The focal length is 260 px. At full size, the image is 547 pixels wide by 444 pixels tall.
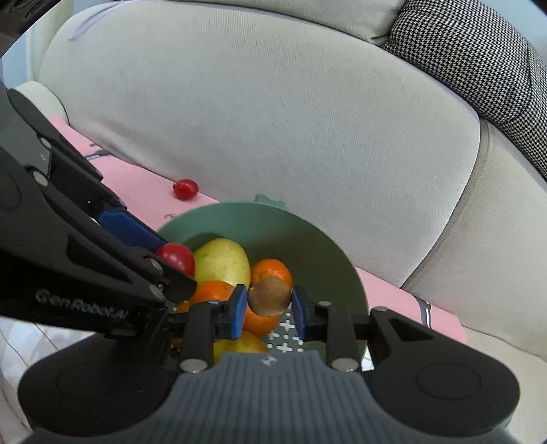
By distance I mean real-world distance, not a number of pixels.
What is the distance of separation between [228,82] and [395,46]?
23.3 centimetres

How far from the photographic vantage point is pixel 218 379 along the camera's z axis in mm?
48

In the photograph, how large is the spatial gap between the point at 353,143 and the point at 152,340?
0.28 meters

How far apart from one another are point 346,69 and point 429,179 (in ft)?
0.54

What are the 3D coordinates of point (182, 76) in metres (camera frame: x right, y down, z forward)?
(-0.122, -0.197, 0.295)

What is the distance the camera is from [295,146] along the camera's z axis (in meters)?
0.30

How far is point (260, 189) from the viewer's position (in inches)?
12.88

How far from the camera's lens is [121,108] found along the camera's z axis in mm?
330

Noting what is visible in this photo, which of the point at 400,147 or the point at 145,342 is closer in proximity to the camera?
the point at 145,342

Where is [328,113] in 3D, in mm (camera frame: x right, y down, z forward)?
(63, -126, 277)

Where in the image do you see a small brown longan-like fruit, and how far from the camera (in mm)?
(269, 296), 136 mm

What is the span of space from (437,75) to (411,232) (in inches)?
8.81

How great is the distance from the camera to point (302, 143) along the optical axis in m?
0.29

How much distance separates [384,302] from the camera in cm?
28.8

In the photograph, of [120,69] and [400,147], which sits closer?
[400,147]

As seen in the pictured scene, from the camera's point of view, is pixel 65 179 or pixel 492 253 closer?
pixel 65 179

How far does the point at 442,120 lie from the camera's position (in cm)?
25.2

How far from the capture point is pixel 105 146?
1.187ft
